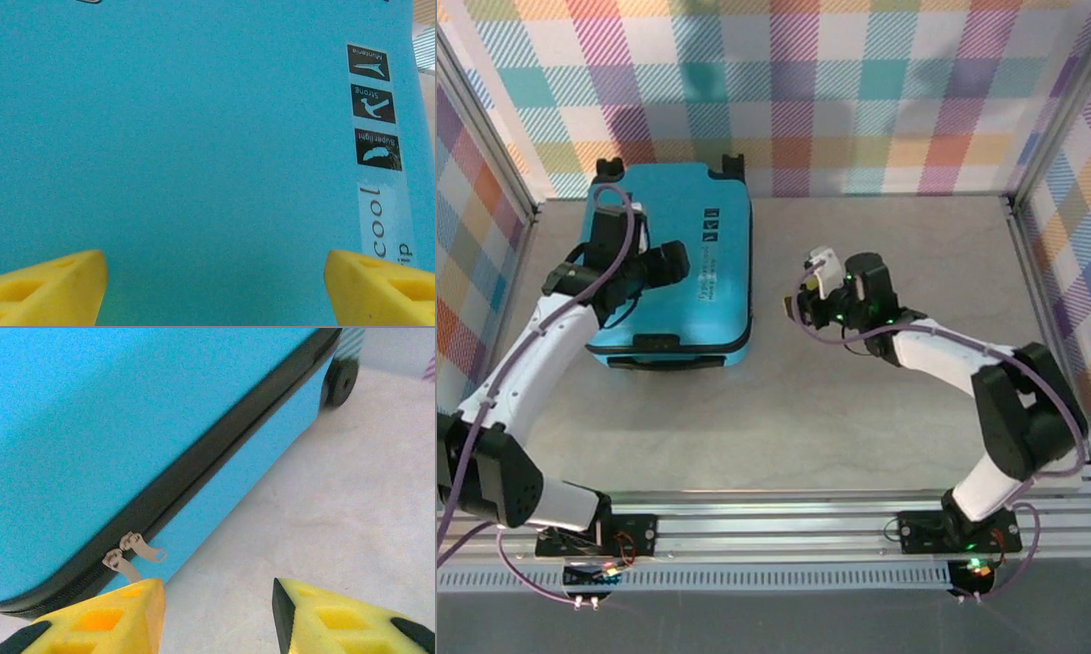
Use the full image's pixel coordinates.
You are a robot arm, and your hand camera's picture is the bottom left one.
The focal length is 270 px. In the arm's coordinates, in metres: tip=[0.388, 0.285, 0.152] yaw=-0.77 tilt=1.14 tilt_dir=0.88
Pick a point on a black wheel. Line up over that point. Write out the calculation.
Black wheel: pixel (340, 379)
Spot straight below the gripper: (253, 652)
Gap right in the image ≈ 0.127 m
Gap up in the image ≈ 0.253 m
Image right, in the arm's axes = (cos(yaw), sin(yaw)) = (cos(-0.77), sin(-0.77)) = (0.718, -0.696)
Image up, in the arm's axes = (-sin(yaw), cos(yaw)) = (0.696, 0.718)
Move = gap right * image right + gap up * image up = 0.127 * (0.718, -0.696) + 0.253 * (0.696, 0.718) = (0.267, 0.093) m
Goal = tip + move = (0.388, 0.285) + (0.267, 0.093) = (0.655, 0.378) m
Length of the move = sqrt(0.267^2 + 0.093^2) = 0.283 m
Lined up before the move (within 0.02 m)? 0.283 >= 0.02, so no
